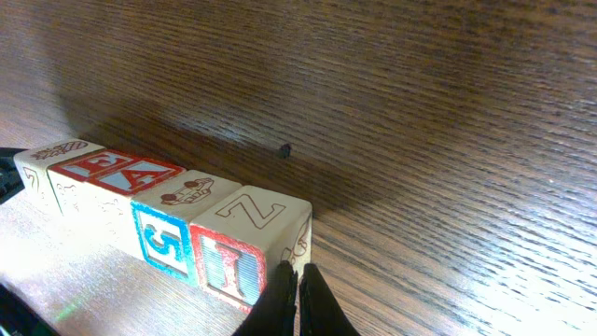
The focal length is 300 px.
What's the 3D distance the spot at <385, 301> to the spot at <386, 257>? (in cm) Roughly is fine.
Straight line: 2 cm.
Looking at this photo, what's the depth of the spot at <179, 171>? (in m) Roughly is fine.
0.13 m, roughly.
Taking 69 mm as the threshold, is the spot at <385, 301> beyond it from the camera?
yep
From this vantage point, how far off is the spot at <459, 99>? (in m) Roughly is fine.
Roughly 0.07 m from the viewpoint.
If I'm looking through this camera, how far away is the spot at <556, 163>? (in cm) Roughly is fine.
Approximately 7 cm.
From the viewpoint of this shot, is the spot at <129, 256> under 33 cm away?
yep
